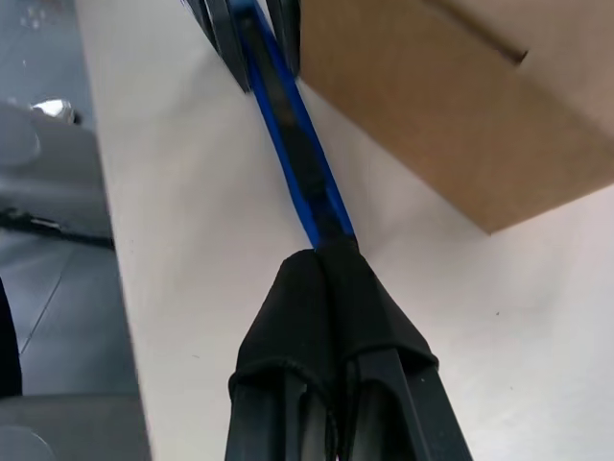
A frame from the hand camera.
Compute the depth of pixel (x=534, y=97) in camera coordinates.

~8 centimetres.

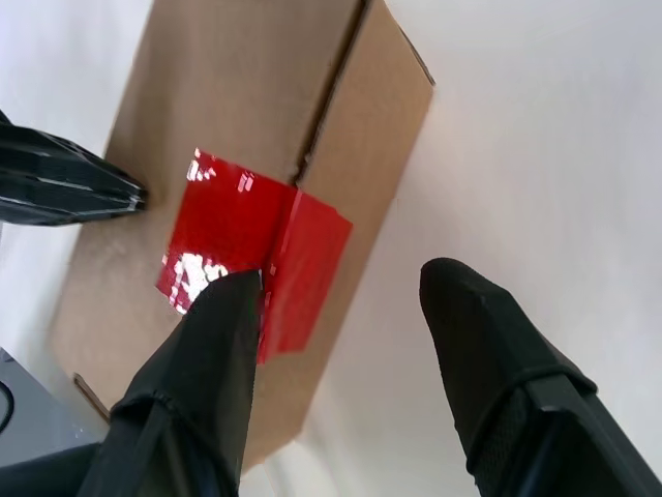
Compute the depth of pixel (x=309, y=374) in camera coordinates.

~16 centimetres.

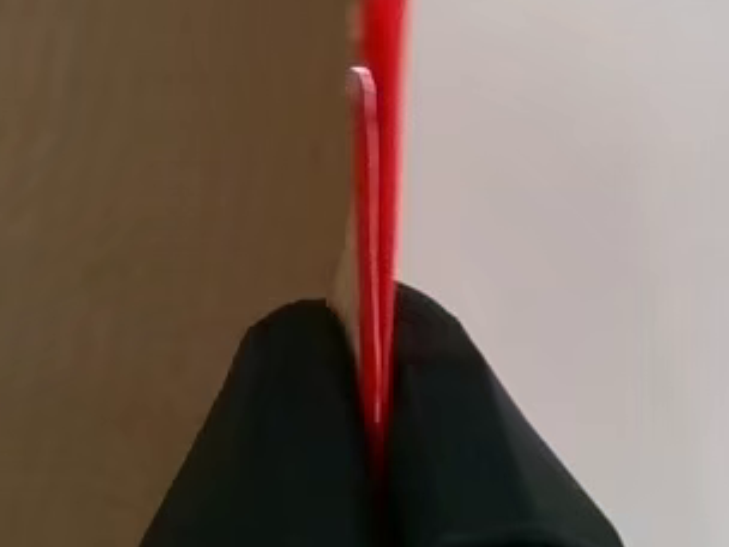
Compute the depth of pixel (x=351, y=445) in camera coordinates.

~7 centimetres.

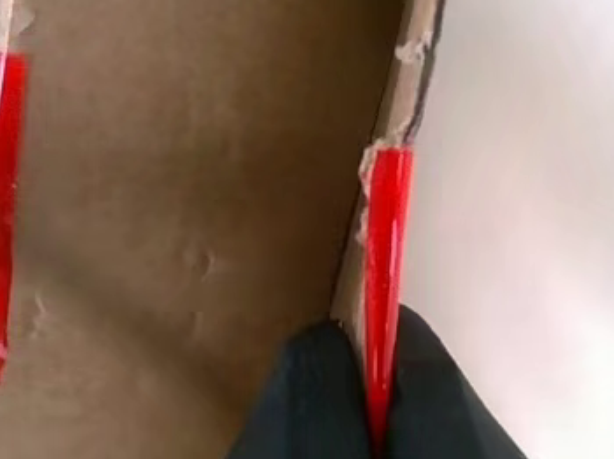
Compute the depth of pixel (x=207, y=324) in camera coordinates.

~10 centimetres.

